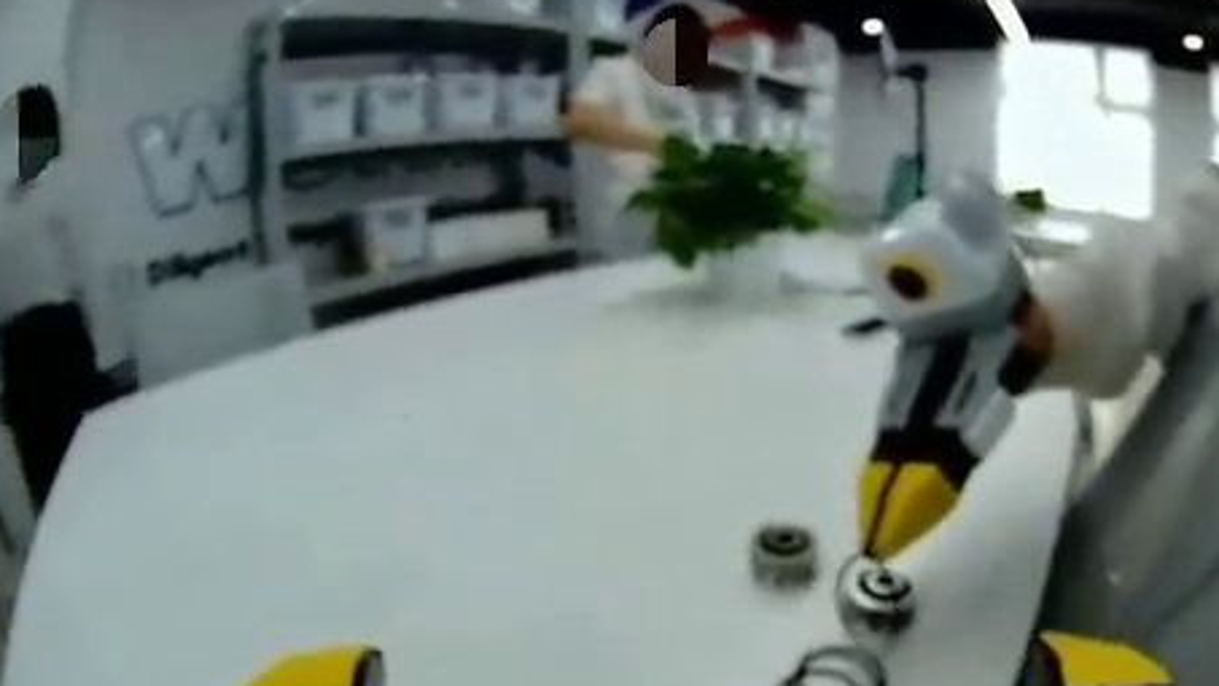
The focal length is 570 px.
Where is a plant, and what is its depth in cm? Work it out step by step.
Position in the image: (717, 197)
Opposite edges: (643, 212), (802, 167)
Span in pixels = √((802 − 643)² + (212 − 167)²) = 165 px
Actual span ≈ 28.6 cm
Distance from the camera = focal length × actual span ÷ span in pixels = 570 × 28.6 ÷ 165 = 98.8 cm
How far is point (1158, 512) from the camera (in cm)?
24.4
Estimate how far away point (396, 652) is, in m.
0.26
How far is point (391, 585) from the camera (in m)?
0.31
